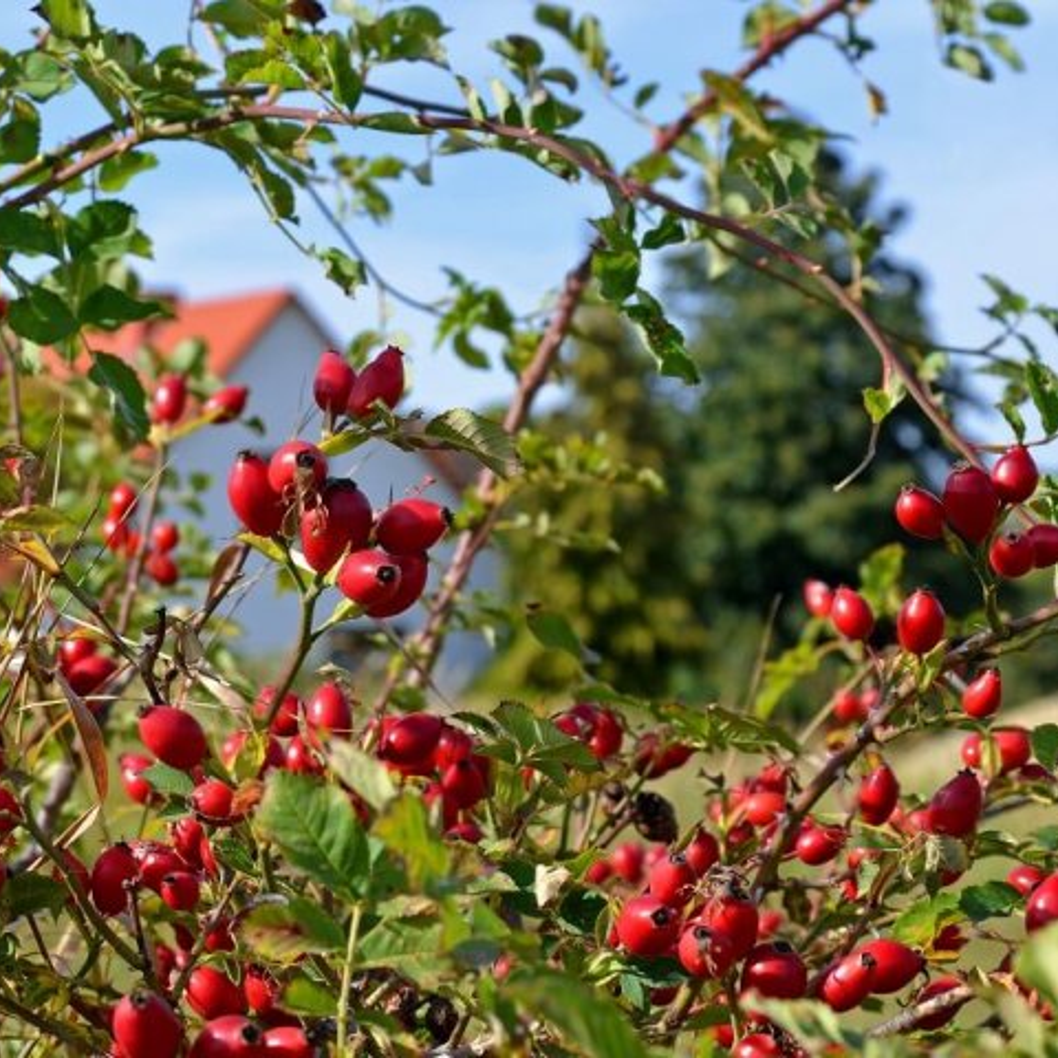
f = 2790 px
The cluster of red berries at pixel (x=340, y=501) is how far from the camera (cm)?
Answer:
Close to 56 centimetres.
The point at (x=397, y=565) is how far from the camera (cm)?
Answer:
Close to 56 centimetres.
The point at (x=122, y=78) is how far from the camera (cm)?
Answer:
Close to 67 centimetres.
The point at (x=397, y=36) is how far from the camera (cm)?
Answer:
Close to 73 centimetres.
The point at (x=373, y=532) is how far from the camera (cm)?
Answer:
Close to 57 centimetres.
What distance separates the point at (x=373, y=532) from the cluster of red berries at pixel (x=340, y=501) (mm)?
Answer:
They're about 13 millimetres apart.
